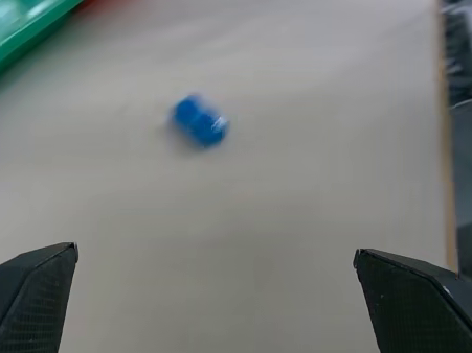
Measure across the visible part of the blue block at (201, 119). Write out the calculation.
Actual span ≈ 1.9 cm
Edges: (188, 134), (213, 107)
Span in the image = √((213 − 188)² + (134 − 107)²) = 37 px
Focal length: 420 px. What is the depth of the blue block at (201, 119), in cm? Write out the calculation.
Depth = focal length × actual span ÷ span in the image = 420 × 1.9 ÷ 37 = 21.6 cm
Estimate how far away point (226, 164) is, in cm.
20.4
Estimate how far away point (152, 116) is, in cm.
23.1
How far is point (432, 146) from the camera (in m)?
0.208
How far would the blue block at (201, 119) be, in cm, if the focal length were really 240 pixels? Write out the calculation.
Depth = focal length × actual span ÷ span in the image = 240 × 1.9 ÷ 37 = 12.3 cm
